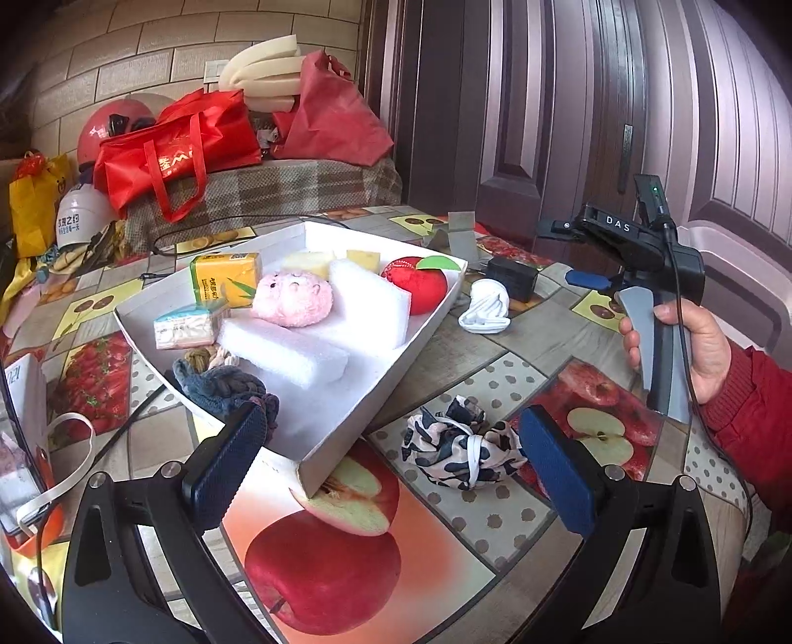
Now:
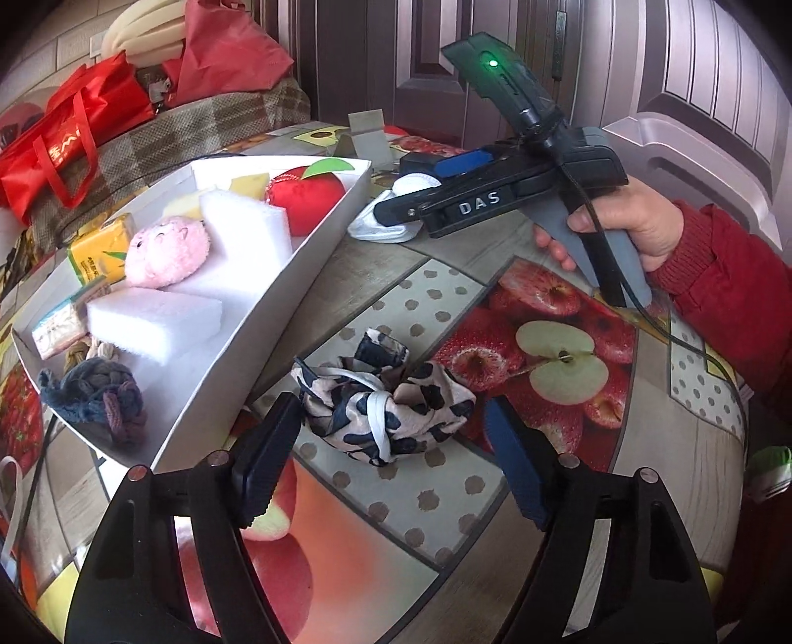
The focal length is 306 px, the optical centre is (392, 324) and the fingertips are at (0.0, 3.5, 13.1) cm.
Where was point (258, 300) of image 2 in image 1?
[394, 361]
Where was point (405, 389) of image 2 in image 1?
[491, 434]
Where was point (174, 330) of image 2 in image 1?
[319, 366]
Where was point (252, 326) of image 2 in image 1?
[387, 380]
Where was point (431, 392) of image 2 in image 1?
[504, 440]
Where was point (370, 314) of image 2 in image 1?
[462, 387]
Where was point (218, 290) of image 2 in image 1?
[340, 343]
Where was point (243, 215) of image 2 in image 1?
[376, 291]
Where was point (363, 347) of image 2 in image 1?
[453, 408]
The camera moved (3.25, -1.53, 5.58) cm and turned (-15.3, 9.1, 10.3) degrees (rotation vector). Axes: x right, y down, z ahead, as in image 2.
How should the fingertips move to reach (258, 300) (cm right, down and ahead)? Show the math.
Same point in image 1: (394, 361)
Lens distortion: too large to triangulate
Depth ≈ 12.9 cm
Right of the camera ≈ -6.1 cm
Down from the camera ≈ -1.1 cm
From the fingertips = (right, down, depth) − fingertips = (-6.1, -1.1, 12.9) − (0.0, 3.5, 13.1) = (-6.1, -4.6, -0.2) cm
Would closing now pinch that exact spot? no
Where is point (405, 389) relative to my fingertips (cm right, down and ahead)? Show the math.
Same point in image 1: (491, 434)
Lens distortion: too large to triangulate
Depth ≈ 10.7 cm
Right of the camera = (x − centre x) × depth ÷ focal length = (405 − 392) × 10.7 ÷ 306 = 0.5 cm
Down from the camera = (y − centre y) × depth ÷ focal length = (389 − 324) × 10.7 ÷ 306 = 2.3 cm
From the fingertips = (right, down, depth) − fingertips = (0.5, 2.3, 10.7) − (0.0, 3.5, 13.1) = (0.5, -1.2, -2.4) cm
Would closing now pinch that exact spot? maybe
